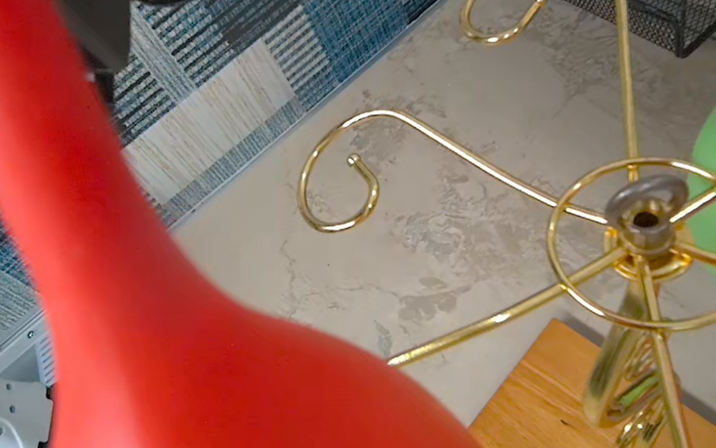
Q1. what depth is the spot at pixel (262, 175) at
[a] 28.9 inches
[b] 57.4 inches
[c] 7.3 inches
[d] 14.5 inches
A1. [a] 28.9 inches

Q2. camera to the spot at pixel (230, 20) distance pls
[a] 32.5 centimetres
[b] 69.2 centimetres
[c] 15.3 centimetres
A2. [b] 69.2 centimetres

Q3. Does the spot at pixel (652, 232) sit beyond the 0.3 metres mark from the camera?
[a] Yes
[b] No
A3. [b] No

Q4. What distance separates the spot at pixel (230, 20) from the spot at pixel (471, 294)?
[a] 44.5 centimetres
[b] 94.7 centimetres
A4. [a] 44.5 centimetres

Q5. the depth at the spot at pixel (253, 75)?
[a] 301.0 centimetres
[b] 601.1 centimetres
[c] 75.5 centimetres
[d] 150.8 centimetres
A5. [c] 75.5 centimetres

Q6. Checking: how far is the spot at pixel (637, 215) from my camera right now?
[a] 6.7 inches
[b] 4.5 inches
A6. [a] 6.7 inches

